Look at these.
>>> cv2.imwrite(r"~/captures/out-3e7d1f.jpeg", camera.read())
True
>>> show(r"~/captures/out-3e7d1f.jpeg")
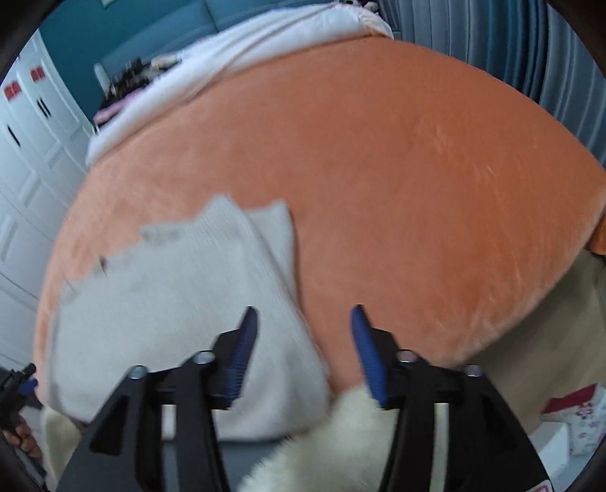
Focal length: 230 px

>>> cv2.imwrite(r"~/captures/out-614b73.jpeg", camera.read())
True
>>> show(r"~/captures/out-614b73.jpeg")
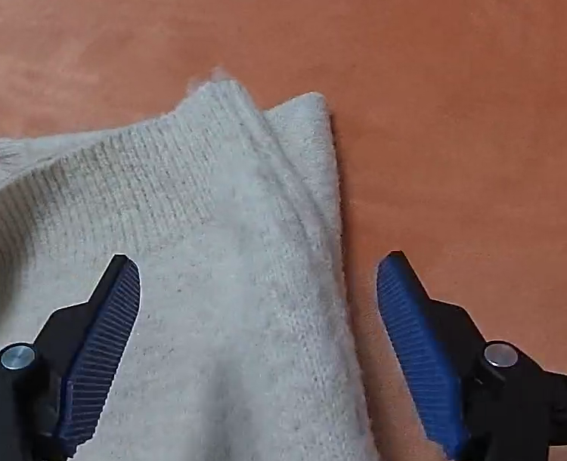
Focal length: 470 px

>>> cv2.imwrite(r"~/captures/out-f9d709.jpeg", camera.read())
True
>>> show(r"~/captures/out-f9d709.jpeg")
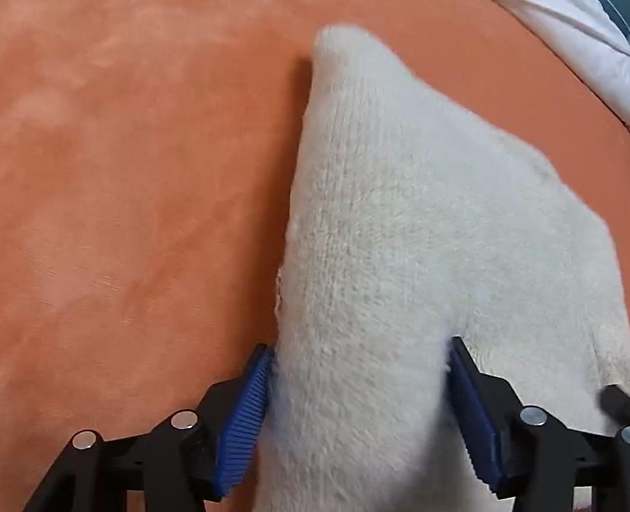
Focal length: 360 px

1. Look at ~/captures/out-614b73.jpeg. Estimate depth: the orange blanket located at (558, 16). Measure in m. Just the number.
0.22
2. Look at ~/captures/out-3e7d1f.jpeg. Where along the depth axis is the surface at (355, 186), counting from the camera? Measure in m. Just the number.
0.28
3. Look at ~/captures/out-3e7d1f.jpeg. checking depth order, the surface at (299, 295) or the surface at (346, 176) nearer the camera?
surface at (299, 295)
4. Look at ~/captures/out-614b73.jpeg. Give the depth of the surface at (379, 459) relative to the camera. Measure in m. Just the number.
0.15
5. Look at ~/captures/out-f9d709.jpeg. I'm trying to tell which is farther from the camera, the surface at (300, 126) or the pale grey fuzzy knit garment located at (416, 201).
surface at (300, 126)
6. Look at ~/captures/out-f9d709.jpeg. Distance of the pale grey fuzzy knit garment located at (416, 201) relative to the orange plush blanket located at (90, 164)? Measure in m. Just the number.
0.15
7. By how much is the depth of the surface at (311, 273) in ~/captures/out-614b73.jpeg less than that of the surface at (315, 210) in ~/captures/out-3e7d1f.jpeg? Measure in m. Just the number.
0.09
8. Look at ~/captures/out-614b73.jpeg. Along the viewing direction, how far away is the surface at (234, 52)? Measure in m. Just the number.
0.29
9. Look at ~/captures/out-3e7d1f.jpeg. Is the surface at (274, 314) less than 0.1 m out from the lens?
no
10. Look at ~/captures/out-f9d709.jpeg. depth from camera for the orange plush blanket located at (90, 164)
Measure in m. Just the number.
0.14
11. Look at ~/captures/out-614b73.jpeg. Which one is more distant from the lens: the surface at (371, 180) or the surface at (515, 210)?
surface at (371, 180)
